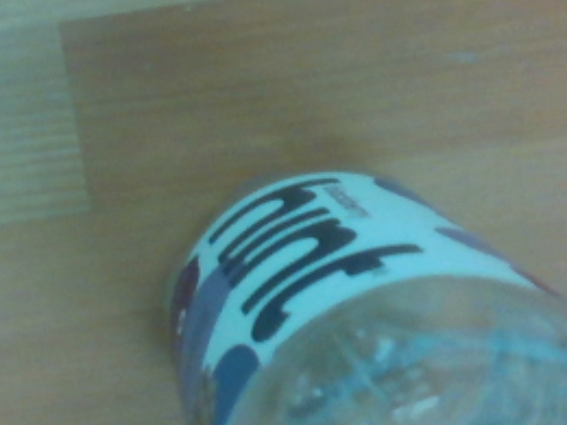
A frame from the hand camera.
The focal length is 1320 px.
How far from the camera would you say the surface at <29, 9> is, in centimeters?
I'd estimate 28.5 centimeters.
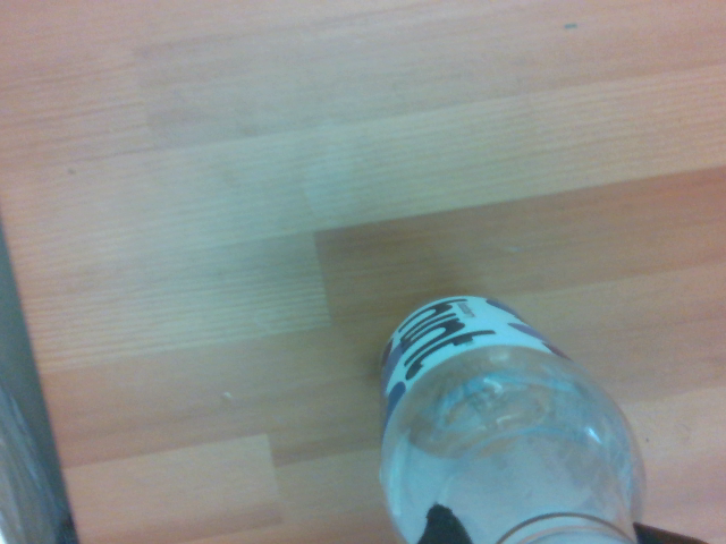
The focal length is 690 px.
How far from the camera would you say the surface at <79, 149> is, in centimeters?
I'd estimate 29.9 centimeters.
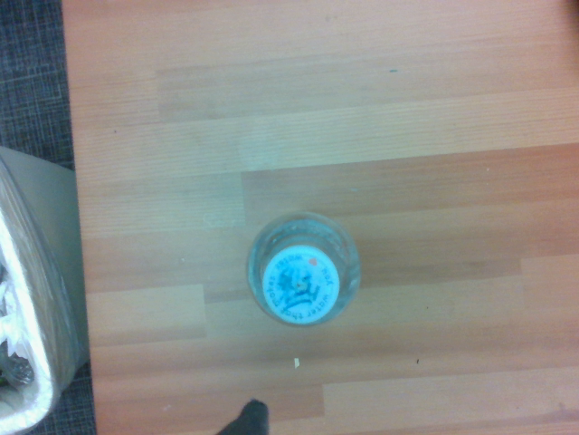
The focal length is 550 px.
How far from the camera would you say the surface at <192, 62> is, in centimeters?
I'd estimate 44.3 centimeters.
